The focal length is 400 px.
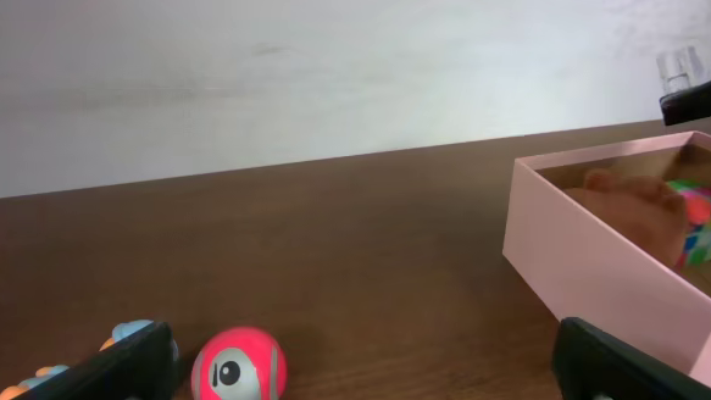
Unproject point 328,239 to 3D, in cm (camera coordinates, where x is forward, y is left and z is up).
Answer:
(43.4, 2.9, -4.3)

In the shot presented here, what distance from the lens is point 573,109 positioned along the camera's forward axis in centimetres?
64.1

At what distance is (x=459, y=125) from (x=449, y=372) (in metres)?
0.44

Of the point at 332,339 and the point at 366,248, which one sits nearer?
the point at 332,339

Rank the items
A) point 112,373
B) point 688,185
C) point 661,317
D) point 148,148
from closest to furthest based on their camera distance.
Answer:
1. point 112,373
2. point 661,317
3. point 688,185
4. point 148,148

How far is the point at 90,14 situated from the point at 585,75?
0.71m

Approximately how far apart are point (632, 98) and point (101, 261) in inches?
31.74

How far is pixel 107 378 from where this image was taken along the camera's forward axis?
72 millimetres

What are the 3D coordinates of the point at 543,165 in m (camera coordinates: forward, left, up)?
(0.341, -0.165, 0.031)

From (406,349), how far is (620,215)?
0.627 feet

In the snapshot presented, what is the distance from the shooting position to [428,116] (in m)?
0.62

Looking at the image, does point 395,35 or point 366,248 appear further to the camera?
point 395,35

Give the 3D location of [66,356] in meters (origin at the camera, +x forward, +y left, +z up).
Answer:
(0.325, 0.232, -0.126)

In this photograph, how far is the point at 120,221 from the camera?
51.3 cm

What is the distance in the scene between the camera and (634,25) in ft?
1.93

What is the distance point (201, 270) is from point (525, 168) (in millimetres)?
325

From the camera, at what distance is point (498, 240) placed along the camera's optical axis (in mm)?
403

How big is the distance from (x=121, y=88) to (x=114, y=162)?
11.5 cm

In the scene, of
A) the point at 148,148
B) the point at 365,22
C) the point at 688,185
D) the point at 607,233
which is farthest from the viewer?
the point at 148,148

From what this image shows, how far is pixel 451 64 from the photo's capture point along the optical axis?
1.922ft

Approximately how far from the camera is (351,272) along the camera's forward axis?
38.2 centimetres

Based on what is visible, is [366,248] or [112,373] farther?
[366,248]

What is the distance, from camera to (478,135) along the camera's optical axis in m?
0.64
